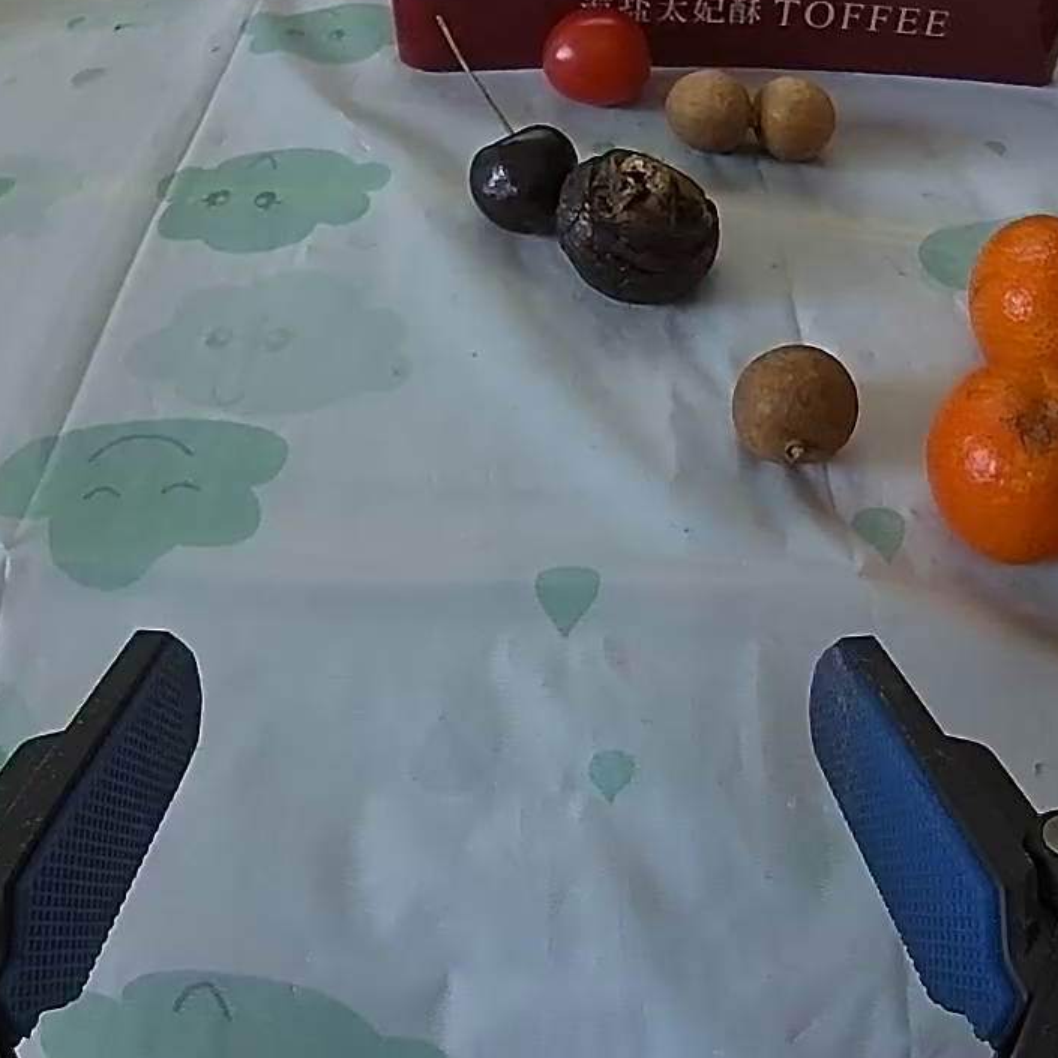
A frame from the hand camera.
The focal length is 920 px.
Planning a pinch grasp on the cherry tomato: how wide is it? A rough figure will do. about 31 millimetres
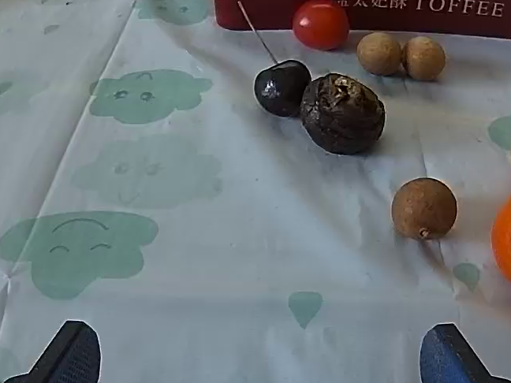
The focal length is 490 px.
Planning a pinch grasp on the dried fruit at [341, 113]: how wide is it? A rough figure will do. about 36 millimetres
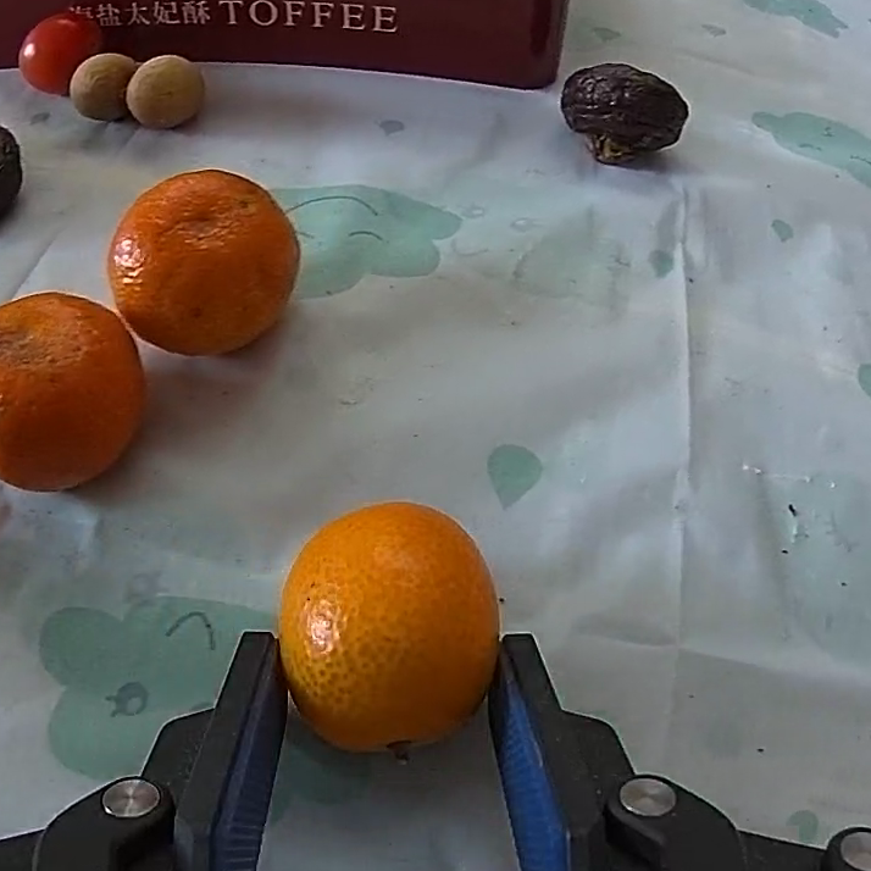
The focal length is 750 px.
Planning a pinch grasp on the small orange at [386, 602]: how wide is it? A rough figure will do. about 33 millimetres
